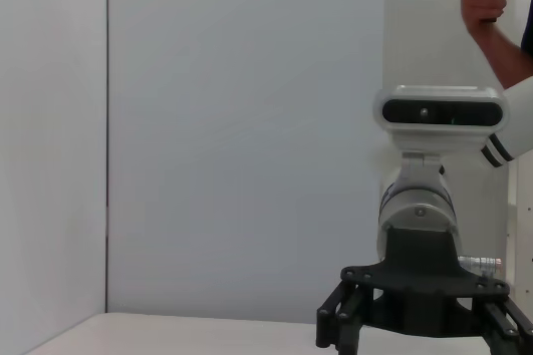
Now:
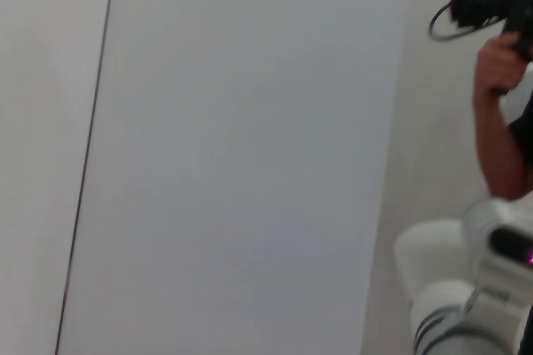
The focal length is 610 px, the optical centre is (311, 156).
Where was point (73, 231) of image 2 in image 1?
[105, 176]
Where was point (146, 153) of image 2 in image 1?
[157, 99]
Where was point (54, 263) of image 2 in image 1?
[92, 205]
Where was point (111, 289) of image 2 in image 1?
[146, 224]
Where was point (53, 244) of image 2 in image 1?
[88, 188]
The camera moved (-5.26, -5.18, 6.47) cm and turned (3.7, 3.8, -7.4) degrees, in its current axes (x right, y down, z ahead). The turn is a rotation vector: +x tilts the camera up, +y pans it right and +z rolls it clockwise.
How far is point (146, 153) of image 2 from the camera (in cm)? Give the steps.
Same point in image 1: (157, 99)
Lens distortion: small
Without the rotation = (157, 99) rotated by (-3.7, -3.8, 7.4) degrees = (120, 116)
Shift in y = 116 − 153 = -37 px
Pixels from centre = 116 − 156 = -40 px
Depth = (focal length × move down − pixels from centre × move ahead) ÷ shift = (610 × (-5.18) − (-40) × 6.47) ÷ (-37) = (-3159.8 − (-258.8)) ÷ (-37) = -2901 ÷ (-37) = 78.4 cm
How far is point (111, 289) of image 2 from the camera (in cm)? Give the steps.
Same point in image 1: (146, 224)
Lens distortion: small
Without the rotation = (146, 224) rotated by (-3.7, -3.8, 7.4) degrees = (90, 241)
Shift in y = 241 − 289 = -48 px
Pixels from centre = 241 − 156 = 85 px
Depth = (focal length × move down − pixels from centre × move ahead) ÷ shift = (610 × (-5.18) − 85 × 6.47) ÷ (-48) = (-3159.8 − 549.95) ÷ (-48) = -3709.75 ÷ (-48) = 77.3 cm
